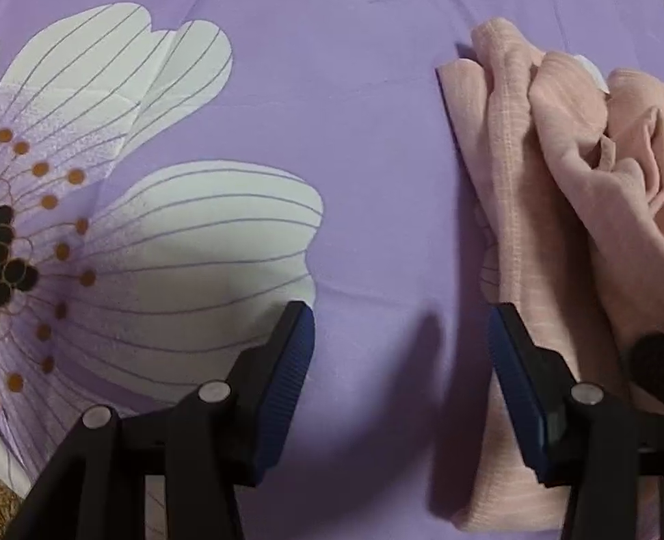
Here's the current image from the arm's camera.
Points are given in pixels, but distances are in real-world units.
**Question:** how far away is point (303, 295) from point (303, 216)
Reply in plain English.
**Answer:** Point (303, 216) and point (303, 295) sit about 27 mm from each other.

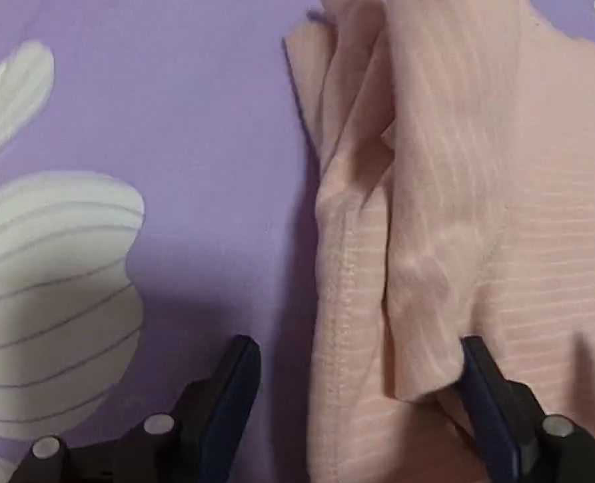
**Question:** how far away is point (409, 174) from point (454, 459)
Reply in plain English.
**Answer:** Point (454, 459) and point (409, 174) sit about 84 mm from each other.

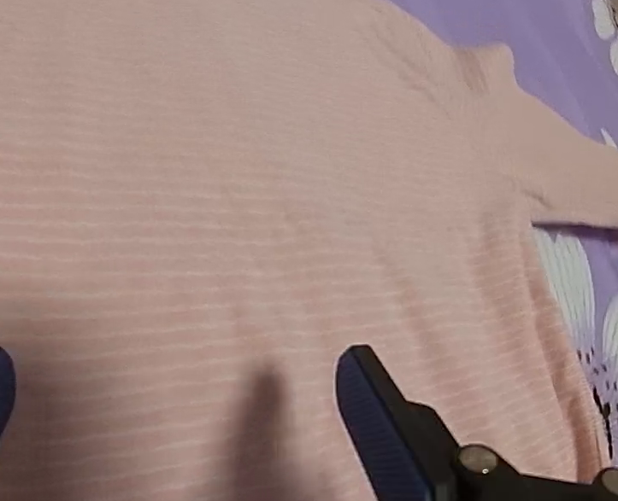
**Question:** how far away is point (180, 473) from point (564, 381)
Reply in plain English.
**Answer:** Point (564, 381) and point (180, 473) sit about 198 mm from each other.

